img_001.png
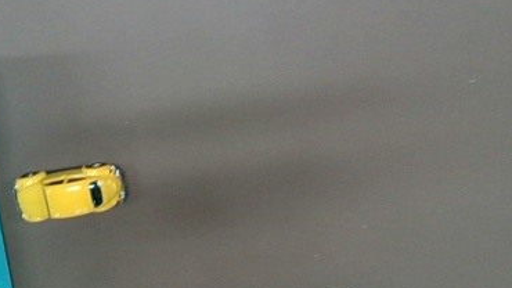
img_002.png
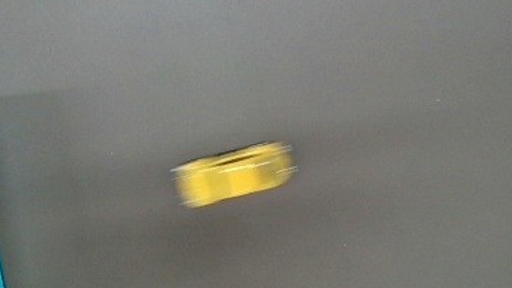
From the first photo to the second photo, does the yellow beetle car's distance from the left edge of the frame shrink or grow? grow
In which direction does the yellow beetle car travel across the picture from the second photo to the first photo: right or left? left
